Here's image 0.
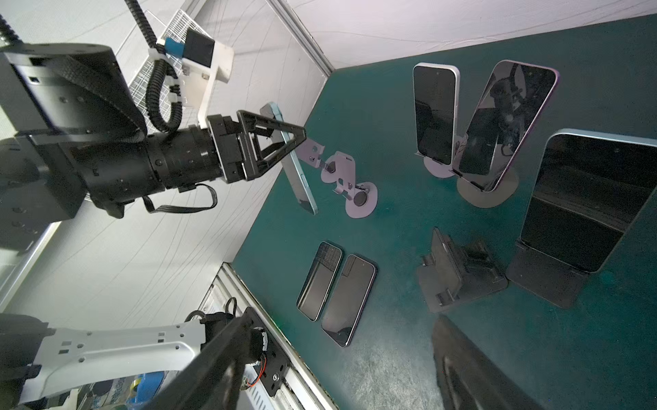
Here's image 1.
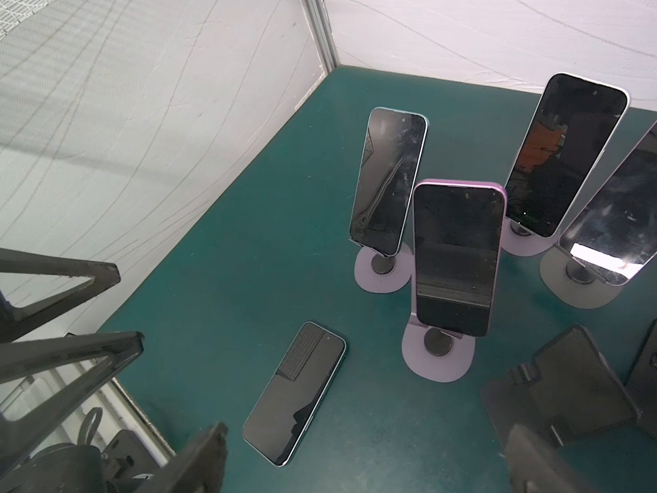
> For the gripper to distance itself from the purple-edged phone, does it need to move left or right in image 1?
Left
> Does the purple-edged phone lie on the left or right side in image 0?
Right
